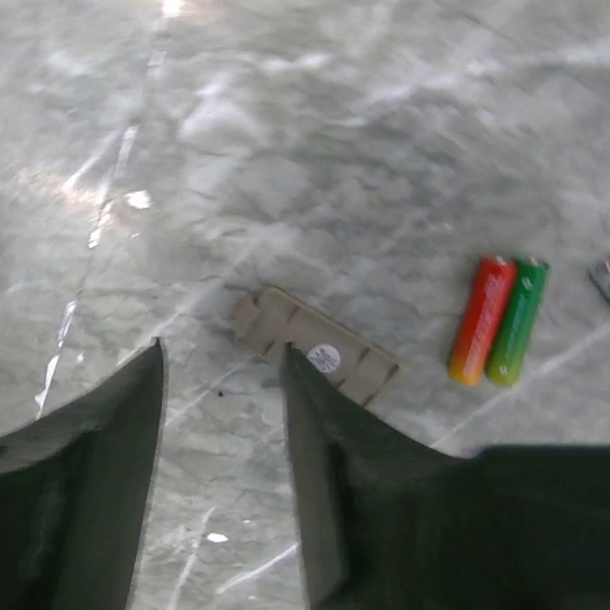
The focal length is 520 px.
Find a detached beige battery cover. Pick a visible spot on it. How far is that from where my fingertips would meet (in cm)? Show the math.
Where the fingertips would meet: pixel (222, 357), depth ≈ 14.9 cm
Detached beige battery cover: pixel (271, 319), depth ≈ 17.4 cm
Forward = object depth - fingertip depth = 17.4 - 14.9 = 2.5 cm
Right of the fingertips ≈ 1.6 cm
Down from the fingertips ≈ -1.0 cm
Total distance = √(forward² + right² + down²) = √(2.5² + 1.6² + (-1.0)²) = 3.1 cm
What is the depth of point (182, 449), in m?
0.196
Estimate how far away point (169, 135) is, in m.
0.153
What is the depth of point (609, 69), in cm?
14.3
